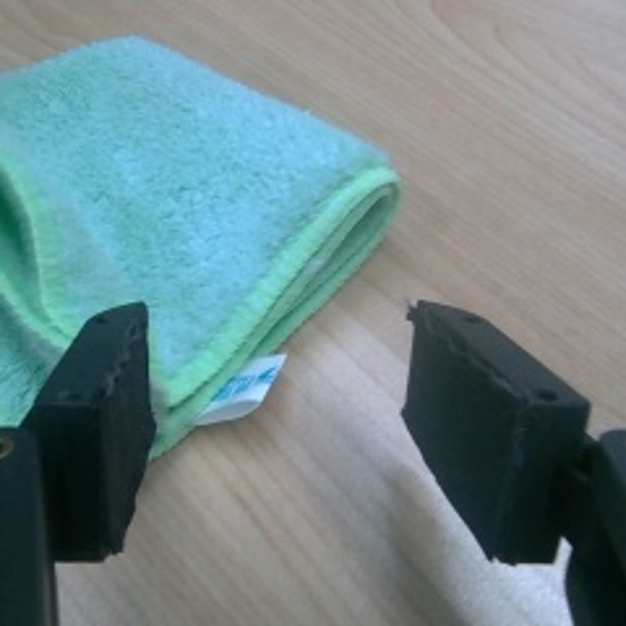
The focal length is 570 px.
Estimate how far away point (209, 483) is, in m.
0.14
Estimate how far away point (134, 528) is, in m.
0.14
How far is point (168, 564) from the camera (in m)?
0.13
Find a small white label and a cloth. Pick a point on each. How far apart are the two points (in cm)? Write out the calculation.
Small white label: at (246, 389), depth ≈ 13.8 cm
Cloth: at (202, 196), depth ≈ 16.2 cm
Difference across the image ≈ 5.3 cm
Depth difference = 16.2 - 13.8 = 2.4 cm
Straight-line distance = √(difference across the image² + depth difference²) = √(5.3² + 2.4²) = 5.8 cm
